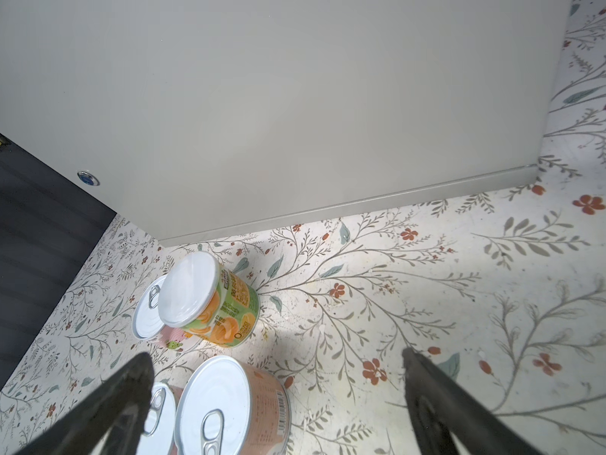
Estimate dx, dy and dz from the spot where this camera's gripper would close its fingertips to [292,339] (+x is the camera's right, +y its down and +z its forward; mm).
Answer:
(-3, 60, 171)

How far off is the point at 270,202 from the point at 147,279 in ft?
0.976

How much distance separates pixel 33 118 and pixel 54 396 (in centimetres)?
40.8

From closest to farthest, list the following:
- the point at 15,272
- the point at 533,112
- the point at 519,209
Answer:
the point at 533,112 < the point at 519,209 < the point at 15,272

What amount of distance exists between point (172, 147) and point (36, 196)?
61.1 centimetres

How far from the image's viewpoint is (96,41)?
0.185m

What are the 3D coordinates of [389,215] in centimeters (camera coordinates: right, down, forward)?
(9.4, -1.3, 29.4)

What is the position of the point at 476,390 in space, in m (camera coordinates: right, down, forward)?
(0.117, 0.104, 0.189)

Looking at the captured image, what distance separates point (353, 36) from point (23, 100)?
334 millimetres

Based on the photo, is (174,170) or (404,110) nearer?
(404,110)

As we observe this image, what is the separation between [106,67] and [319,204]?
0.239 meters

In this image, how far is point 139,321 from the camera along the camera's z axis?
0.973 ft

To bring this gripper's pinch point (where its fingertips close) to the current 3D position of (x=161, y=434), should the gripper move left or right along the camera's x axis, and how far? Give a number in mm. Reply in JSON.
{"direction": "left", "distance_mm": 107}

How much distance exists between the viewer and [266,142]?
0.803ft

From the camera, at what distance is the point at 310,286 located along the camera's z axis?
0.290m

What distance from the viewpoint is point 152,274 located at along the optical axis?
0.446m

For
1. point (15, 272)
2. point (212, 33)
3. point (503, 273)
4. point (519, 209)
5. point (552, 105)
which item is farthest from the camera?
point (15, 272)

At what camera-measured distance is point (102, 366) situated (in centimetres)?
37.2

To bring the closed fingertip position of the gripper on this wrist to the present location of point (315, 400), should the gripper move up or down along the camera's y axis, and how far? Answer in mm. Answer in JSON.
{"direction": "down", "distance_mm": 92}

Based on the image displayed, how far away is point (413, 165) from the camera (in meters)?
0.247

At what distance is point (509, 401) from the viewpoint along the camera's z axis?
17.9cm

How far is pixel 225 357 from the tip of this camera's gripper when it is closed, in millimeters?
143

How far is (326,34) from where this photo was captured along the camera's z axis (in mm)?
168

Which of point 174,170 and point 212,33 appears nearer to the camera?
point 212,33

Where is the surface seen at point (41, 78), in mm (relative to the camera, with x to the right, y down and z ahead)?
(-248, -132, 216)

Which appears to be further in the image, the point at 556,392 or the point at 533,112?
the point at 533,112

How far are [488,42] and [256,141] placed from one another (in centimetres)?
18.0
